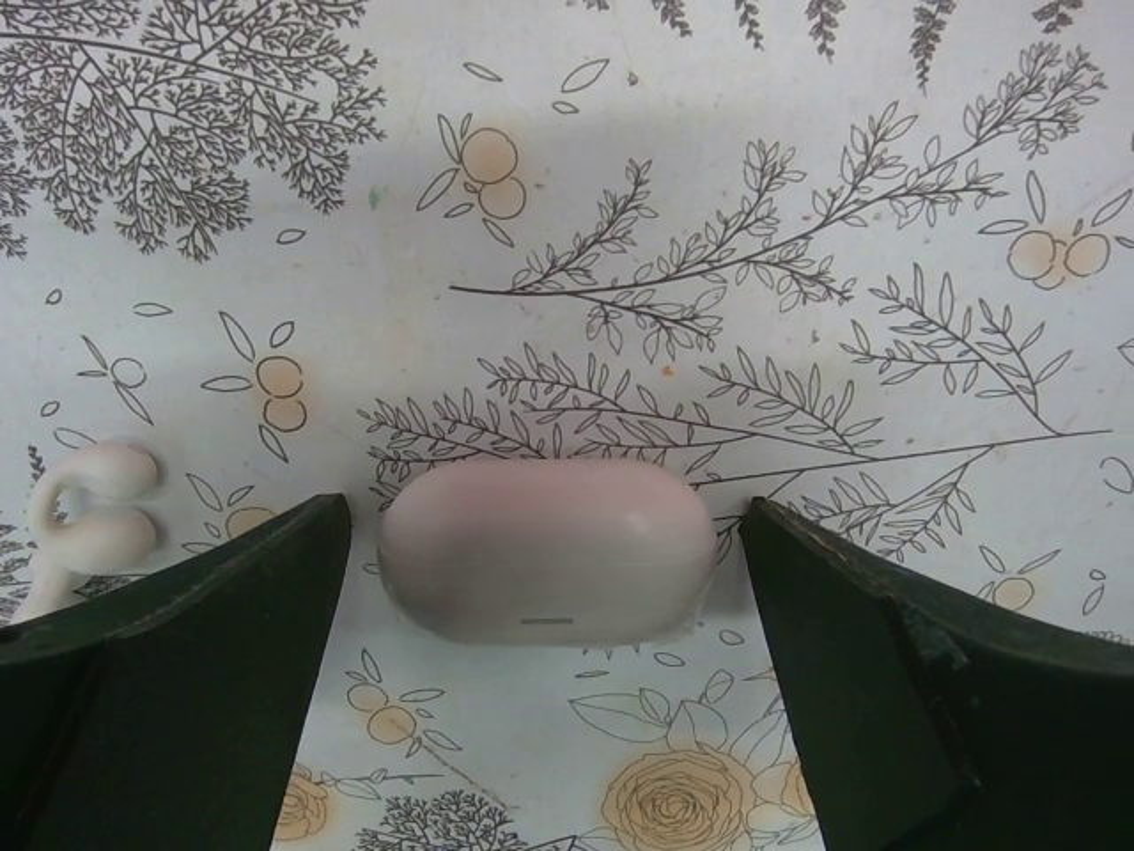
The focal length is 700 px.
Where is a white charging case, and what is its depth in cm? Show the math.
Pixel: (580, 554)
Edge pixels: (380, 553), (713, 553)
Span in the image = 713 − 380 = 333 px
Real span ≈ 6.3 cm
Depth = focal length × real span ÷ span in the image = 700 × 6.3 ÷ 333 = 13.2 cm
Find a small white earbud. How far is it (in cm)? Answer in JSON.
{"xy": [103, 541], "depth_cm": 14.0}
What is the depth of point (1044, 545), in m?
0.15
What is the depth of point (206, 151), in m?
0.13
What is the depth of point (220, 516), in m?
0.15
